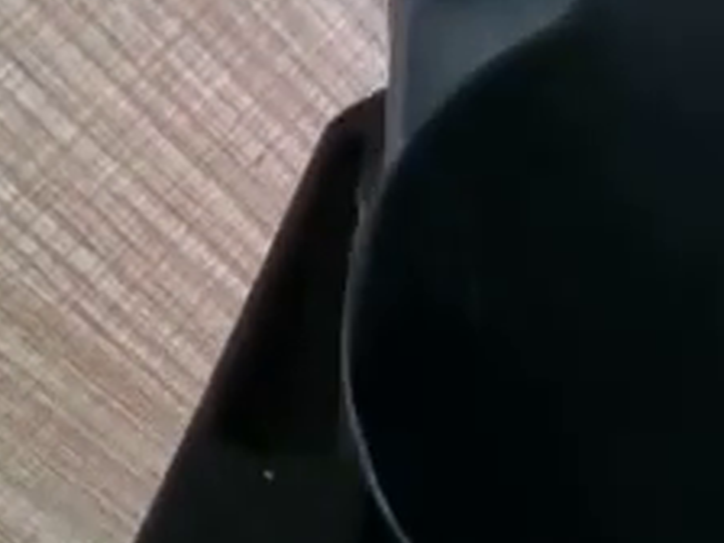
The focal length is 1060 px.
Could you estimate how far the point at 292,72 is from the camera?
179mm

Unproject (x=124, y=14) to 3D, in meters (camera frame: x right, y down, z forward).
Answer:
(-0.038, -0.042, 0.174)

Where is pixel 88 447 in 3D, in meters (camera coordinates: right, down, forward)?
(-0.043, 0.028, 0.179)

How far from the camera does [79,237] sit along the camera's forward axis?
17.6 cm

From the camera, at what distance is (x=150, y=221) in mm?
178

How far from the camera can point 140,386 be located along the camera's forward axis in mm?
180

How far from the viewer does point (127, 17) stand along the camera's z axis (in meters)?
0.174

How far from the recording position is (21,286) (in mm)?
176

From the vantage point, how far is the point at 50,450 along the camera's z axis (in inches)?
7.02

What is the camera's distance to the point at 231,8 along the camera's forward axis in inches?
6.95

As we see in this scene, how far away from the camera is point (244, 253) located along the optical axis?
181 mm
